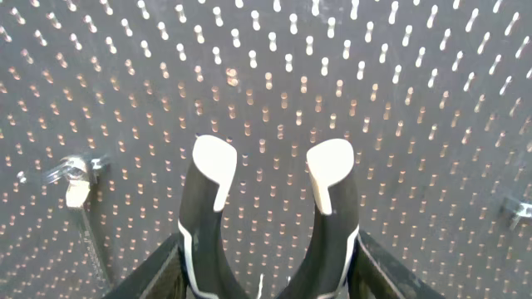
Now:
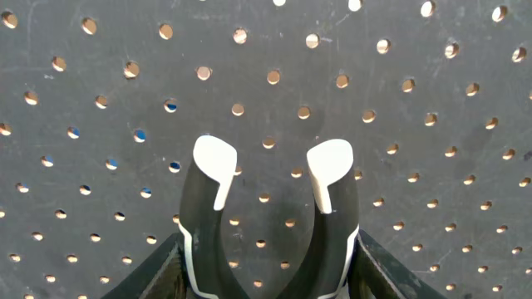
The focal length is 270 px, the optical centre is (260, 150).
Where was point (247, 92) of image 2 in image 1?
[278, 153]
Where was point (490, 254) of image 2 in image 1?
[410, 244]
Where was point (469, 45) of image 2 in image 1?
[388, 137]
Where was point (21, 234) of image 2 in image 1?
[156, 214]
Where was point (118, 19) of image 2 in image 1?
[222, 119]
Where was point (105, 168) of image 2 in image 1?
hidden
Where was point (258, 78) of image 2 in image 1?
[284, 147]
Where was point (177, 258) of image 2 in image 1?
on the gripper
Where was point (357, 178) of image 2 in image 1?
hidden
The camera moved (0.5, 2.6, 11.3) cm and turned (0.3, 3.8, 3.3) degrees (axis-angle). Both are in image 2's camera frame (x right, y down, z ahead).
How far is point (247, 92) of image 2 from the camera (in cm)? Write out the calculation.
In image 1: (278, 153)
Lens distortion: small
Without the rotation = (278, 153) rotated by (-0.3, -3.8, -3.3) degrees = (260, 154)
Disparity in y = 154 - 92 = 62 px
Pixels from centre = 154 - 150 = 4 px
Depth = (focal length * move down - pixels from centre * move ahead) / disparity = (270 * 2.6 - 4 * 11.3) / 62 = (702 - 45.2) / 62 = 656.8 / 62 = 10.6 cm
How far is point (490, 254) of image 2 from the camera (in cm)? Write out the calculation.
In image 1: (410, 244)
Lens distortion: small
Without the rotation = (410, 244) rotated by (-0.3, -3.8, -3.3) degrees = (393, 234)
Disparity in x = 393 - 490 = -97 px
Pixels from centre = 393 - 260 = 133 px
Depth = (focal length * move right - pixels from centre * move ahead) / disparity = (270 * 0.5 - 133 * 11.3) / (-97) = (135 - 1502.9) / (-97) = -1367.9 / (-97) = 14.1 cm
